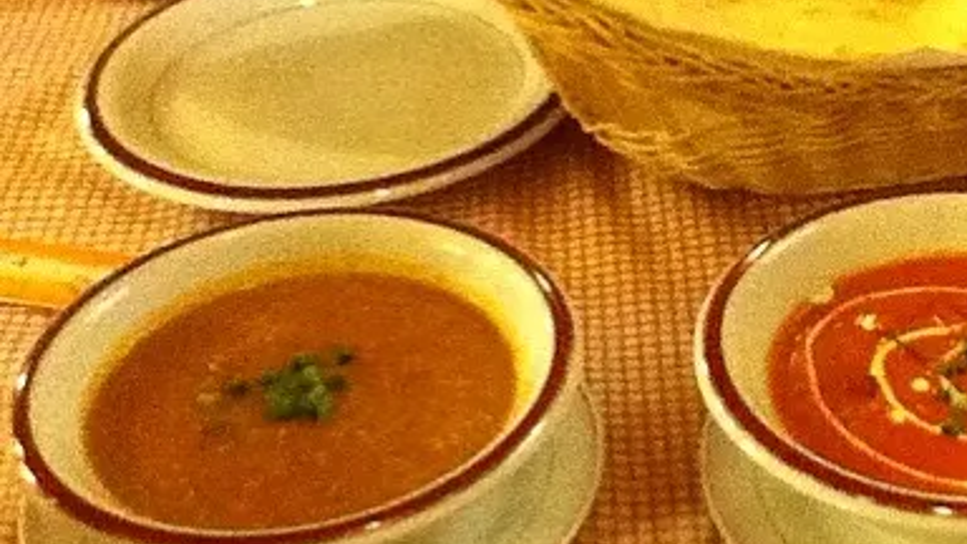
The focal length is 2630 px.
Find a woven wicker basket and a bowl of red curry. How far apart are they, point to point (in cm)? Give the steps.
Woven wicker basket: at (849, 102), depth ≈ 77.1 cm
Bowl of red curry: at (295, 414), depth ≈ 69.0 cm
Gap across the image ≈ 17.0 cm
Depth gap = 77.1 - 69.0 = 8.1 cm
Distance = √(gap across the image² + depth gap²) = √(17.0² + 8.1²) = 18.8 cm
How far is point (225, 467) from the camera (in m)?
0.68
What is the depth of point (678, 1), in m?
0.71
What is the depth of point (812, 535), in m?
0.70
